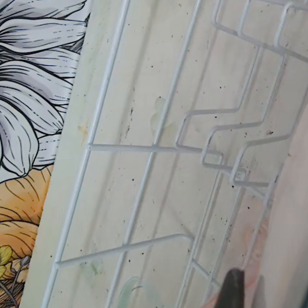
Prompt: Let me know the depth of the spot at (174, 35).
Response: 354 millimeters or so.

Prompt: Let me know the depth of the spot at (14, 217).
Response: 569 millimeters or so.

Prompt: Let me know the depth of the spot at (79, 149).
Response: 484 millimeters or so.

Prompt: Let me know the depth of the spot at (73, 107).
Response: 494 millimeters or so.

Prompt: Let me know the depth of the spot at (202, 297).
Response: 339 millimeters or so.

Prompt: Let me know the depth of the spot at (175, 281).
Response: 364 millimeters or so.

